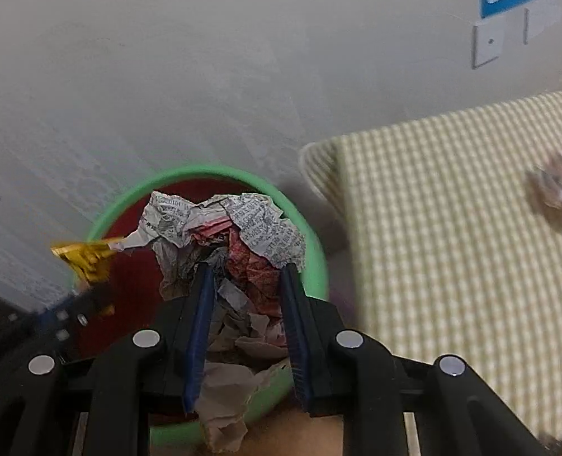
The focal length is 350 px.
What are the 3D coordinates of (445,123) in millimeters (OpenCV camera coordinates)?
(156, -93, 284)

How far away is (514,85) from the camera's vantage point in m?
0.591

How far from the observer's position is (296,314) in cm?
9.4

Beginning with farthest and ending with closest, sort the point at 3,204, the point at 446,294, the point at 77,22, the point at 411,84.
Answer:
1. the point at 411,84
2. the point at 3,204
3. the point at 77,22
4. the point at 446,294

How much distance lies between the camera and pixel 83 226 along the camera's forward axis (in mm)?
469

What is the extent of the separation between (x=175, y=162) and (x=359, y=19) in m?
0.314

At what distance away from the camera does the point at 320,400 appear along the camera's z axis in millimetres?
69

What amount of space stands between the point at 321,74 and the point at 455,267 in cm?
31.2

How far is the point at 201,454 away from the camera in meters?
0.187

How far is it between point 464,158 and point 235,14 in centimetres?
27.7

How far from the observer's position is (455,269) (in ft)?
0.733

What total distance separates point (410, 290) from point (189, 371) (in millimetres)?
190

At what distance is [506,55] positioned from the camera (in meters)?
0.513

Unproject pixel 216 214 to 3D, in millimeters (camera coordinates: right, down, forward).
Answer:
(-24, -5, 126)

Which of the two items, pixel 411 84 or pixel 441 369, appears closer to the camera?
pixel 441 369

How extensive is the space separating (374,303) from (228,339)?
131mm

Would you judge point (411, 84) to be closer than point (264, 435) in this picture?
No

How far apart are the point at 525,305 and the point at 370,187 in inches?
6.27

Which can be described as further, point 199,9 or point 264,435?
point 199,9

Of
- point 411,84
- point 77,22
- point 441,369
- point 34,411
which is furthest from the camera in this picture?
point 411,84

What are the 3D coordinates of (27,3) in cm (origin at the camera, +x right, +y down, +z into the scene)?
(-24.7, -21.8, 21.3)

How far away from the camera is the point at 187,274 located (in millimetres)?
129

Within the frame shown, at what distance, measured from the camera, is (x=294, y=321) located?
0.091 meters
